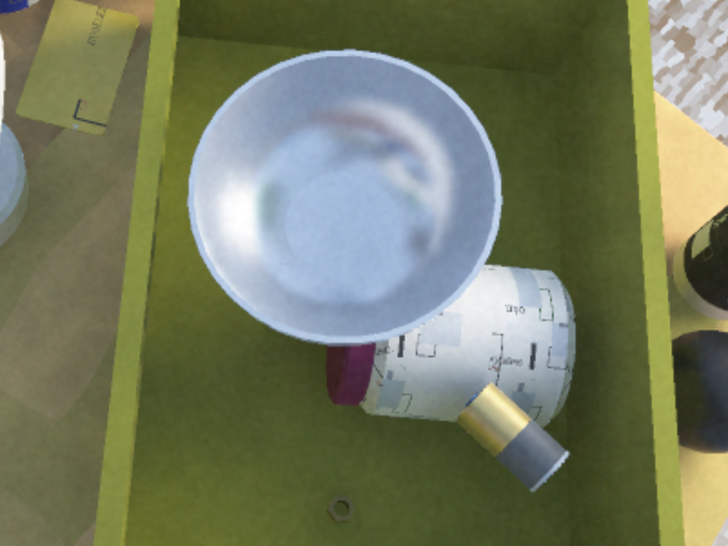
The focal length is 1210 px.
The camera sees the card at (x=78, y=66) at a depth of 72 cm.
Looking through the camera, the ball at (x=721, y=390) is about 65 cm away.
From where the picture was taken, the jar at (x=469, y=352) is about 61 cm away.
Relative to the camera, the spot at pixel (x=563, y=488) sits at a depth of 68 cm.
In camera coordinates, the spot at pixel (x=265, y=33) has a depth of 73 cm.
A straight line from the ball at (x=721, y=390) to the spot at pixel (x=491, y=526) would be 14 cm long.
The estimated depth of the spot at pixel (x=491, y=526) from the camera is 67 cm.
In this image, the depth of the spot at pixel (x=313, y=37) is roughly 74 cm.
